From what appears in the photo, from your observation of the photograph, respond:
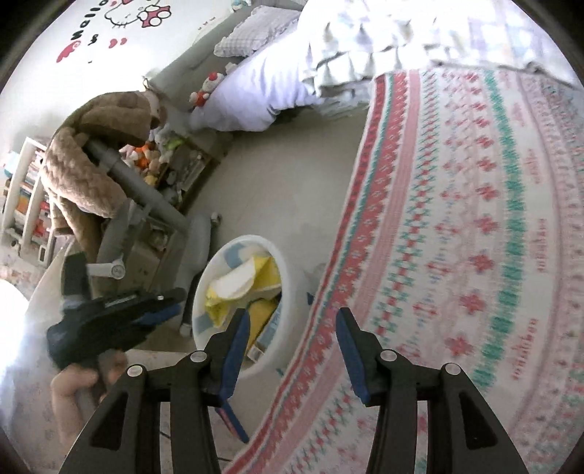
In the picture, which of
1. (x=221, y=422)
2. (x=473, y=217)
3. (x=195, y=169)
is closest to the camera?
(x=473, y=217)

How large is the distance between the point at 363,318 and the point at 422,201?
100mm

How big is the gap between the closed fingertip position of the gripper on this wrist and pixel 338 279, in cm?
6.2

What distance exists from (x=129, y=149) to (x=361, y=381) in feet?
5.564

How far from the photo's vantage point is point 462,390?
0.050m

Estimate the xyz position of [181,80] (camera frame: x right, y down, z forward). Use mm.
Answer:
(-729, -1149, 992)

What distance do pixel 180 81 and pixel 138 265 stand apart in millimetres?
1319

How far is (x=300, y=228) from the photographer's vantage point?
0.682m

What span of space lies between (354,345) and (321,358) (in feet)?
0.279

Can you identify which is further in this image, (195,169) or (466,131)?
(195,169)

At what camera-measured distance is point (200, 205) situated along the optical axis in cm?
134.8

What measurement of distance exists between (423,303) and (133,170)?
3.519 feet

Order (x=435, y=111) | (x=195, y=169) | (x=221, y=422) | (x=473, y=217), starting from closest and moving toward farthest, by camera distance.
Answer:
(x=473, y=217) → (x=435, y=111) → (x=221, y=422) → (x=195, y=169)

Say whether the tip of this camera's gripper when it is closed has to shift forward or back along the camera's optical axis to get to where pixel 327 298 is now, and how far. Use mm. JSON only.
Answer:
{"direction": "forward", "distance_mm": 49}

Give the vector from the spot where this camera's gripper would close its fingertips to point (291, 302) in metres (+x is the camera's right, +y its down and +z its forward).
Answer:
(-0.003, 0.007, 0.085)

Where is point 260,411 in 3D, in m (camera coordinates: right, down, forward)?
(-0.094, 0.438, 0.526)

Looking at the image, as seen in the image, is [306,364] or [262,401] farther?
[262,401]

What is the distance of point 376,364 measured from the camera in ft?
0.238

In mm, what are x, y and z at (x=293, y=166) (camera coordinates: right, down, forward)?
(-1, -354, 836)

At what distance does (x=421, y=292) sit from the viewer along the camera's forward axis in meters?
0.131

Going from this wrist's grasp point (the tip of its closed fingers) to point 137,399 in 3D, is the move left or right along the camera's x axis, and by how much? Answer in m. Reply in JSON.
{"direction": "left", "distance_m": 0.052}

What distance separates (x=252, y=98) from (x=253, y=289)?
2.362 feet

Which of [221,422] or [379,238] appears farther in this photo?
[221,422]

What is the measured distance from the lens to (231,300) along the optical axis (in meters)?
0.291

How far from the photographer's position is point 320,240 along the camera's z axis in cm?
61.3

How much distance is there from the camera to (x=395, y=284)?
0.145 metres

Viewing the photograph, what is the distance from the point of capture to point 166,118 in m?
1.127
